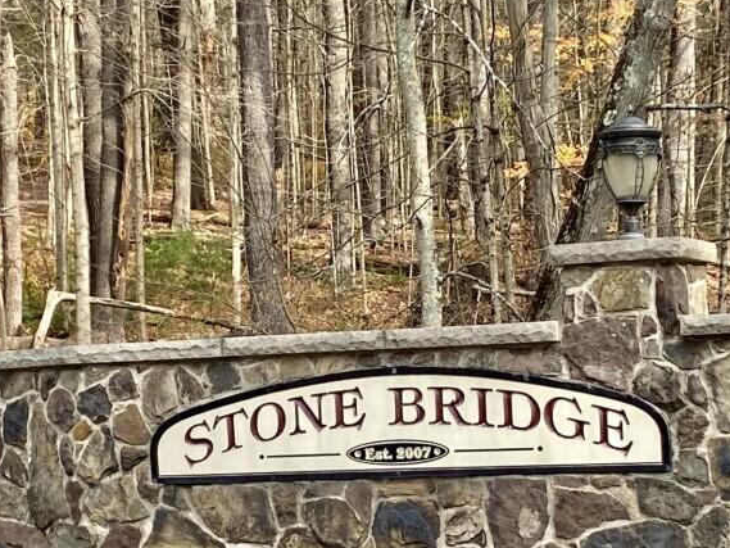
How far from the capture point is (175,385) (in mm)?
8489

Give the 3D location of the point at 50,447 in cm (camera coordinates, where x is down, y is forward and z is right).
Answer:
(112, 901, -203)

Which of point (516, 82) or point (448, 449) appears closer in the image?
point (448, 449)

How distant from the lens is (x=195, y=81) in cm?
2378

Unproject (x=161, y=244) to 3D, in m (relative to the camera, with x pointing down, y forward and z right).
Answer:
(-0.49, 23.68, -3.44)

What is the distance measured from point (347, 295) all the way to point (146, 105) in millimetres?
11786

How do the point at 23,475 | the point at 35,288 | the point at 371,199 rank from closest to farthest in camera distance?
the point at 23,475
the point at 371,199
the point at 35,288

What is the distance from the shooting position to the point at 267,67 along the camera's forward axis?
45.1 feet

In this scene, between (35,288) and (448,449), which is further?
(35,288)

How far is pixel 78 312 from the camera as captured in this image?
1649 centimetres

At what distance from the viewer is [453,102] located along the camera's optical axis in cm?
2184

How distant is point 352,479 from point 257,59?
659 cm

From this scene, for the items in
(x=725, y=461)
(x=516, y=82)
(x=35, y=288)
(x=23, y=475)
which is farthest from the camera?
(x=35, y=288)

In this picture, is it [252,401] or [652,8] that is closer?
[252,401]

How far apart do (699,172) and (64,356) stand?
1332 cm

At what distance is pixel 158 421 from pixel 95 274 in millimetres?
12336

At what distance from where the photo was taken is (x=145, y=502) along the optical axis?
28.1ft

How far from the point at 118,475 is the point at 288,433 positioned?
1277 mm

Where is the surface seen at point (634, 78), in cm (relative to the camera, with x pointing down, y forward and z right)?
(-146, 1040, 202)

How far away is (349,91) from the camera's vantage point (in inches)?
763

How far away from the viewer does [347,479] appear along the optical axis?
7.94 meters

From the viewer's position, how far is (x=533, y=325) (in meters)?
7.40

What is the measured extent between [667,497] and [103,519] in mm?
3593
